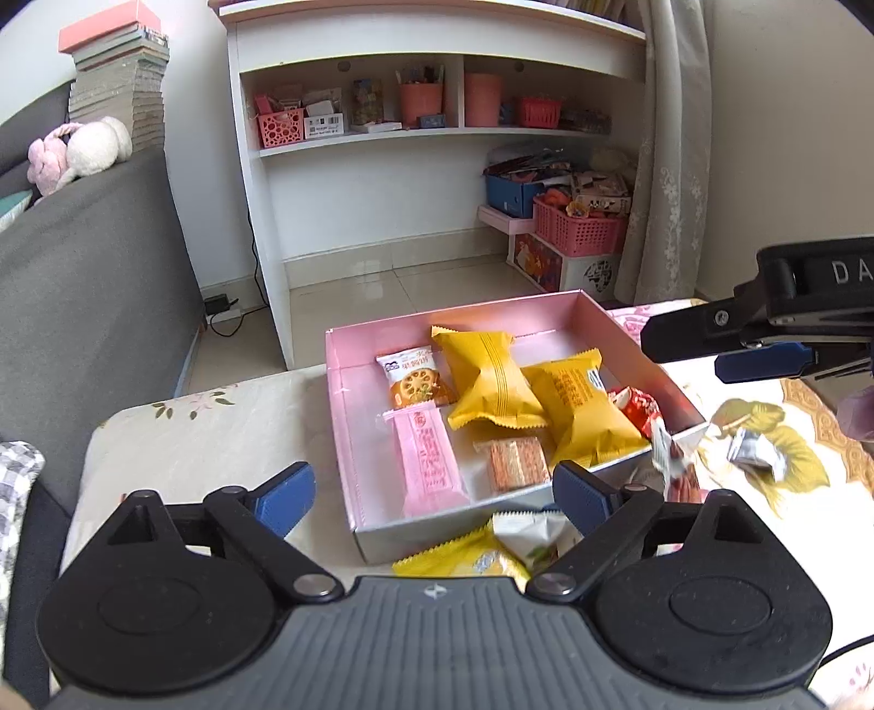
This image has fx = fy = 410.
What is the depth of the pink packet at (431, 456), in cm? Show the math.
Actual size: about 3.4 cm
Endpoints: (401, 465), (452, 451)
Apparent size = sqrt((452 - 401)^2 + (465 - 451)^2) = 53 px
Depth = focal length * actual size / apparent size = 410 * 3.4 / 53 = 26.3 cm
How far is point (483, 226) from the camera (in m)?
1.27
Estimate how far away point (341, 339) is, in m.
0.35
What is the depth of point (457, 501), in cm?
22.9
